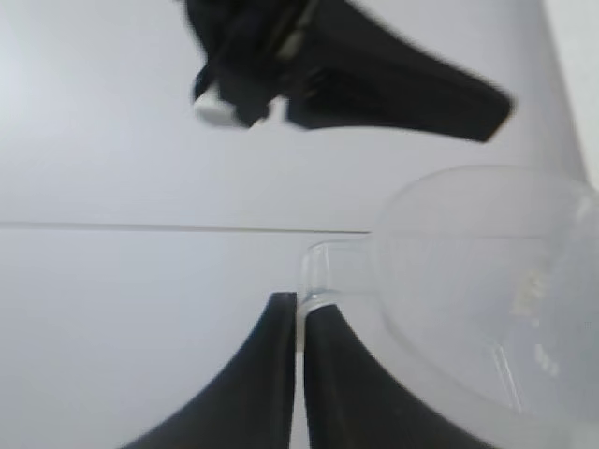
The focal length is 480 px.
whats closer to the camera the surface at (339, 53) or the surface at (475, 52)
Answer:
the surface at (339, 53)
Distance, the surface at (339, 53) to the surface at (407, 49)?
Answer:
around 2.0 centimetres
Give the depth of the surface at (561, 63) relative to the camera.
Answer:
around 51.6 centimetres
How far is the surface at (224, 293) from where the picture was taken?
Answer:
around 46.1 centimetres
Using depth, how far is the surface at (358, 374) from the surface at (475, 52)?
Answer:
around 57.1 centimetres
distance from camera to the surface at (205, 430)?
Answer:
around 6.2 centimetres
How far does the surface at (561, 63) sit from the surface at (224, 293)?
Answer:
around 42.4 centimetres
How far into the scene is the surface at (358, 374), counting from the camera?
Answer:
around 8.0 centimetres
